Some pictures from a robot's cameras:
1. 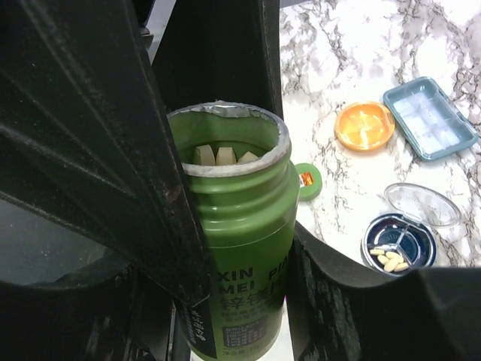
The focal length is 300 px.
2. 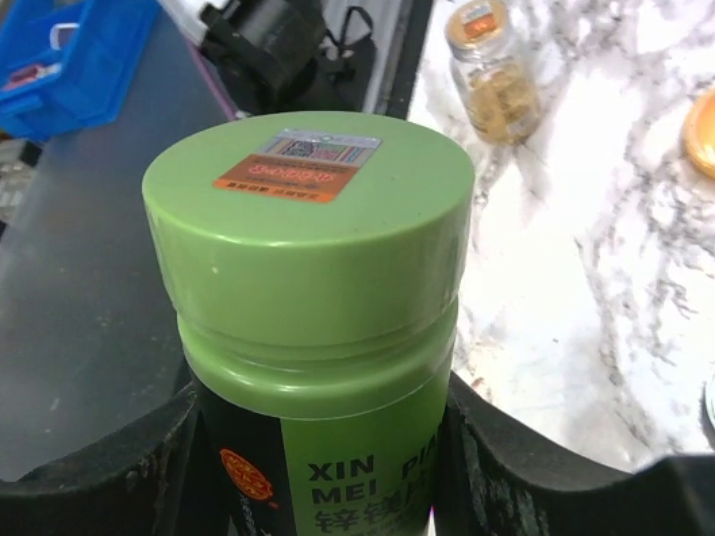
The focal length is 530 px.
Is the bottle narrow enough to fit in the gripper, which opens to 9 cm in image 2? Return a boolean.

True

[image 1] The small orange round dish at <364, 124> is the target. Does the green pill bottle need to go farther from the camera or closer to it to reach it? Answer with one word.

Farther.

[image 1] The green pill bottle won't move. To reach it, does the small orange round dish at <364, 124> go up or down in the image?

Down.

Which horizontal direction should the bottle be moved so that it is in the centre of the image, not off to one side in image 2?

Left.

